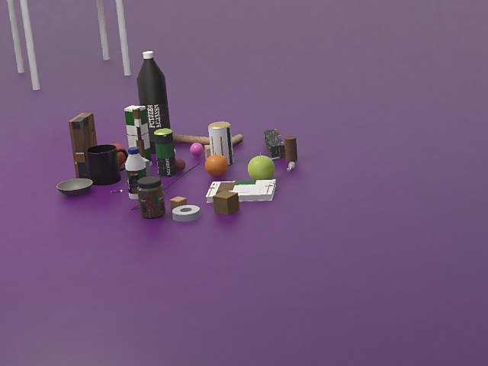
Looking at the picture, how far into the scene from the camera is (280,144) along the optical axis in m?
3.223

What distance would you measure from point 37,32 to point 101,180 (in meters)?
2.724

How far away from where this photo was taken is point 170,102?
156.93 inches

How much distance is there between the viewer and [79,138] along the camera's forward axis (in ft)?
10.312

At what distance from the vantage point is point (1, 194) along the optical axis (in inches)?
122.67

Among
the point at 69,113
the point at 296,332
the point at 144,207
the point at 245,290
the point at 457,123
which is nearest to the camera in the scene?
the point at 296,332

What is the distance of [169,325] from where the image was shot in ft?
7.254

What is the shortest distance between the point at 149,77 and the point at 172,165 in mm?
329

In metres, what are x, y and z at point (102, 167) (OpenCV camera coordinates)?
(-0.403, -0.045, 3.101)

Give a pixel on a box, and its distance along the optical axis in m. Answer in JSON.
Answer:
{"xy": [82, 141], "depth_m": 3.147}

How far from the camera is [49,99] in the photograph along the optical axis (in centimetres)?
418.9

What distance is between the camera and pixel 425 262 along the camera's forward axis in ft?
7.905

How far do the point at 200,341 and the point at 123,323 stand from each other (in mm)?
196

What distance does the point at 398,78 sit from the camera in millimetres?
4045

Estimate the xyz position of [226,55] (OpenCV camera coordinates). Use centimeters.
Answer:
(-7.4, -55.2, 470.3)

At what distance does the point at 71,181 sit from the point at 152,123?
36.7 centimetres

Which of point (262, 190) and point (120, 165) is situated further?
point (120, 165)

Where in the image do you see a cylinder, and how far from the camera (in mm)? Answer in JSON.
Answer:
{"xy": [290, 149], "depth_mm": 3173}

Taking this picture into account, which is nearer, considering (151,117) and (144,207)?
(144,207)
